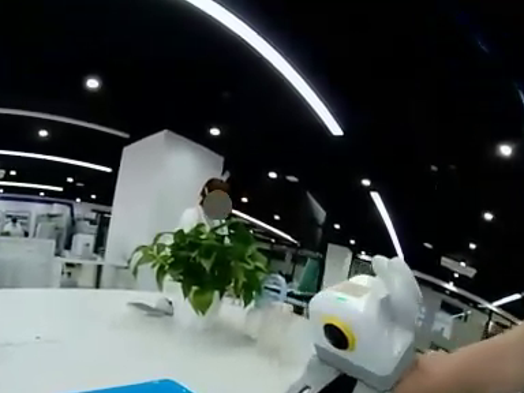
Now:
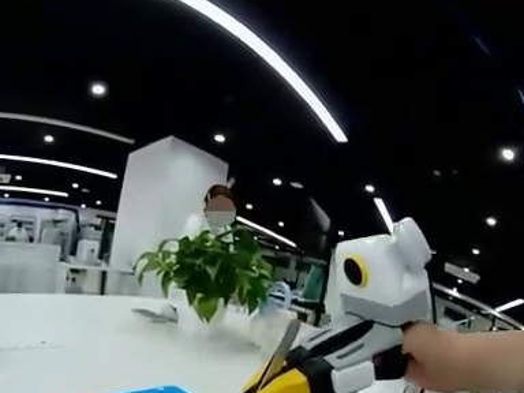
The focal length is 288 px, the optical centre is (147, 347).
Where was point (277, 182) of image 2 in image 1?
[273, 175]
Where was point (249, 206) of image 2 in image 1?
[244, 200]
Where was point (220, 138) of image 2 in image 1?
[215, 131]
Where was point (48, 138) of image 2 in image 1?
[43, 133]
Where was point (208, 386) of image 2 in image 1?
[203, 379]
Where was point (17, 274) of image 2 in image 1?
[12, 270]
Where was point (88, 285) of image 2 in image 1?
[83, 279]
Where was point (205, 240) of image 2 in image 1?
[200, 233]
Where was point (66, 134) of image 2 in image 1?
[61, 128]
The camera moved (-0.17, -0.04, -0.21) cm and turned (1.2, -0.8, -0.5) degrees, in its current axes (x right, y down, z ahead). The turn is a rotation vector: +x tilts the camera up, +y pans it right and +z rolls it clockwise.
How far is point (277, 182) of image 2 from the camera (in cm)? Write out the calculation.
In image 1: (273, 175)
Lens distortion: too large to triangulate
Estimated depth ≈ 325.3 cm
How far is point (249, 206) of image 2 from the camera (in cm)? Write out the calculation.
In image 1: (244, 200)
Lens distortion: too large to triangulate
Estimated depth ≈ 425.3 cm
